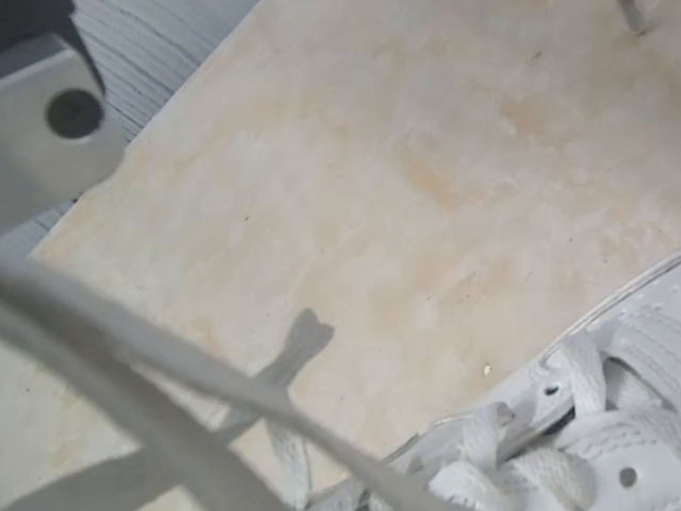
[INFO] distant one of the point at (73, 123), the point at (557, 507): the point at (557, 507)
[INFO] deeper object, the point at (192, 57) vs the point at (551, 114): the point at (192, 57)
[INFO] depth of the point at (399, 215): 35.2 centimeters
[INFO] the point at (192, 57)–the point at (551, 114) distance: 43.8 centimeters
